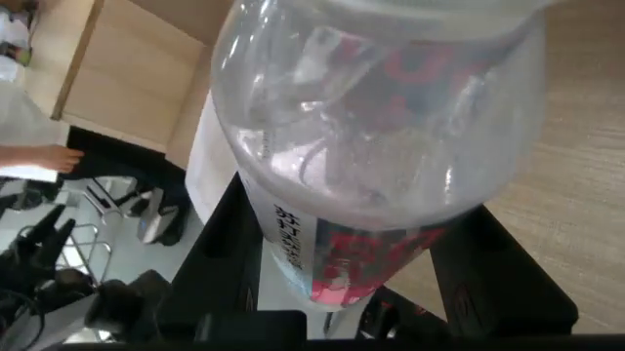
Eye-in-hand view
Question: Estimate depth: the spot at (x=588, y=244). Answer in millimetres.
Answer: 282 mm.

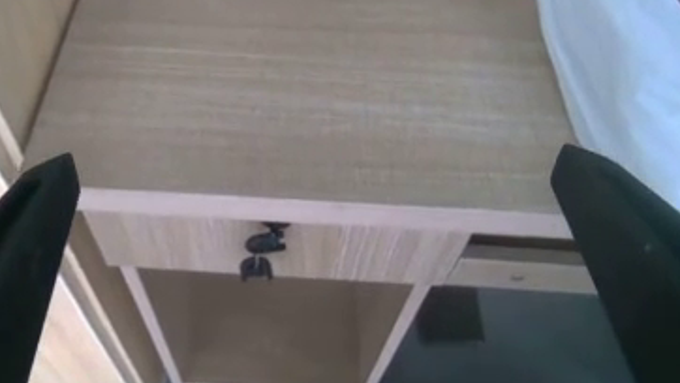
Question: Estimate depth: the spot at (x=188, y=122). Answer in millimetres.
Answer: 438 mm.

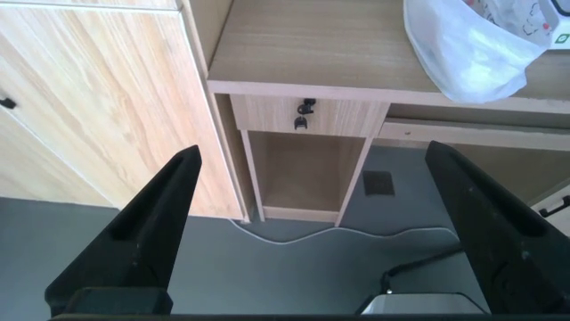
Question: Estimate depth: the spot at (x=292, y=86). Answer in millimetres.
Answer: 494 mm.

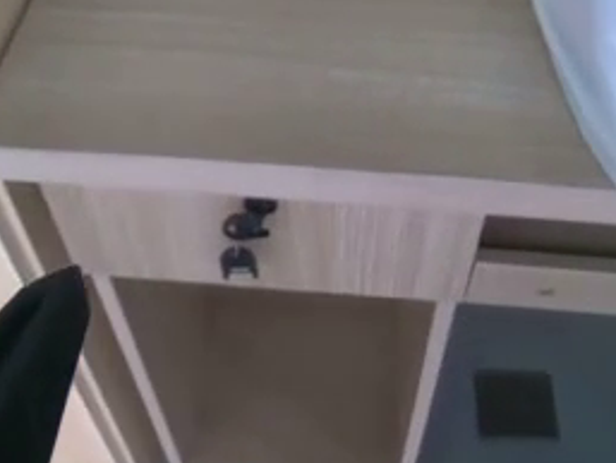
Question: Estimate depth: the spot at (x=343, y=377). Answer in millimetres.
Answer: 1061 mm.

